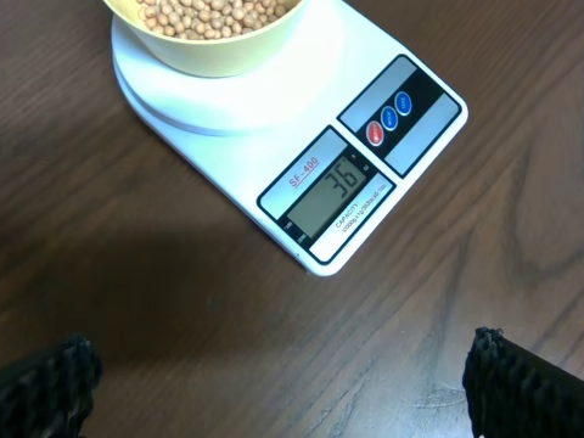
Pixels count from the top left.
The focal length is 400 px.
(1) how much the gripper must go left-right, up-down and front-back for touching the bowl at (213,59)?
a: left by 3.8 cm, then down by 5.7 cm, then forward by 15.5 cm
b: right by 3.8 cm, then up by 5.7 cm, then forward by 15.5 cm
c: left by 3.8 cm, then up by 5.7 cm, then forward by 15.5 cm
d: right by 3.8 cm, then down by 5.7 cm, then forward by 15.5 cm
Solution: c: left by 3.8 cm, then up by 5.7 cm, then forward by 15.5 cm
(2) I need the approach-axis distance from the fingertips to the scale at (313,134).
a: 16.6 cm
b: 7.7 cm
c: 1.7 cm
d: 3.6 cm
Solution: a: 16.6 cm
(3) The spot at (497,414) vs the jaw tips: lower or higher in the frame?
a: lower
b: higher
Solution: a: lower
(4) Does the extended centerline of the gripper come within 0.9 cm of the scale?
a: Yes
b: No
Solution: b: No
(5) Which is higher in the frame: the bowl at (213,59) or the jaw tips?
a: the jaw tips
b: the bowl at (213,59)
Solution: b: the bowl at (213,59)
